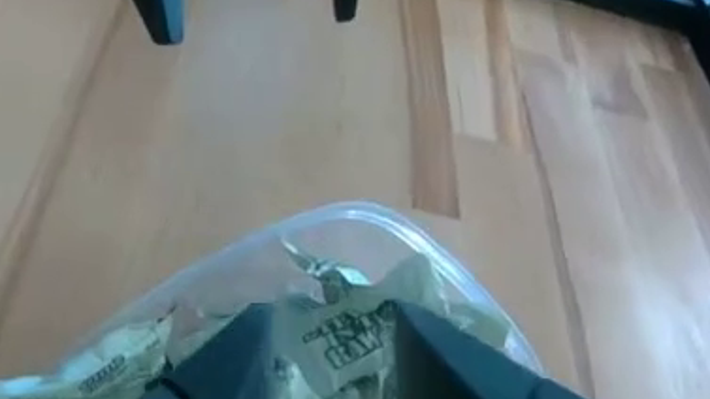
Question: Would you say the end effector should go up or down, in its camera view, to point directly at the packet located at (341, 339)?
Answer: Down.

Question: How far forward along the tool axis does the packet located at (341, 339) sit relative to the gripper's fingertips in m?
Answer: About 0.044 meters.

